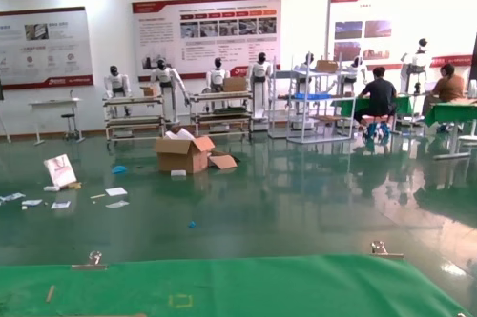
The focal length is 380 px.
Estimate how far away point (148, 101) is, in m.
6.249
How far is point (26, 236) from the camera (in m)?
2.995
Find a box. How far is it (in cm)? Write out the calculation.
Location: (178, 154)
Endpoints: (158, 156), (207, 154)
Size in the image = √((207 - 158)² + (156 - 154)²) = 49 px
Physical size ≈ 58.4 cm
Depth = focal length · physical size / size in the image = 380 · 58.4 / 49 = 452.9 cm
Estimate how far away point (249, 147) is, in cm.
583.9
